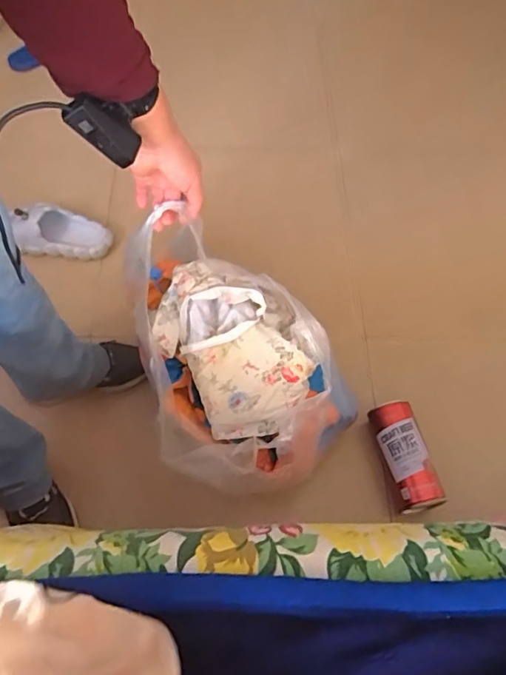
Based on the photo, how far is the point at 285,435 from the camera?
72.3 cm

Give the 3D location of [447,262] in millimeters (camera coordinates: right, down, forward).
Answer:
(940, -362, 2509)

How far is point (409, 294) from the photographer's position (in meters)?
2.48

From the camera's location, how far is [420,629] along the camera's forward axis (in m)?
0.40

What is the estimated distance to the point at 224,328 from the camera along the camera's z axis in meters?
0.84

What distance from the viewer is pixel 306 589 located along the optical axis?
0.42 m

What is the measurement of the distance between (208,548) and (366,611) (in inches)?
5.52

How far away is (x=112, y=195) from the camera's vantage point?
1.36m

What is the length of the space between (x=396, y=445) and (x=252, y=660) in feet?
2.08

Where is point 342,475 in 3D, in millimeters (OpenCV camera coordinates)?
(177, 275, 1035)

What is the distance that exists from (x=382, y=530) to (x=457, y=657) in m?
0.12

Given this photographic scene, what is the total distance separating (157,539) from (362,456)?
652mm

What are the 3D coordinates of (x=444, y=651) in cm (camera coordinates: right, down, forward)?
(14.1, 23.1, 38.3)

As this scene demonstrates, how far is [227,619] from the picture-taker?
0.40m

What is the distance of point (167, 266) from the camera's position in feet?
2.85

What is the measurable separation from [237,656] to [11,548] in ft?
0.71

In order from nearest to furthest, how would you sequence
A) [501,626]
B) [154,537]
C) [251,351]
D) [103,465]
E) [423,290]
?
[501,626] → [154,537] → [251,351] → [103,465] → [423,290]

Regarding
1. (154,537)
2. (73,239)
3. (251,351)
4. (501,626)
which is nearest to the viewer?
(501,626)

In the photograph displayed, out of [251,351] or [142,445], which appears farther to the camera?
[142,445]

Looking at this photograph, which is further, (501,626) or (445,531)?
(445,531)

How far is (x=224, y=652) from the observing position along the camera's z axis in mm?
378

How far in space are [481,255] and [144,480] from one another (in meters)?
1.85

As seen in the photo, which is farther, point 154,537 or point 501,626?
point 154,537
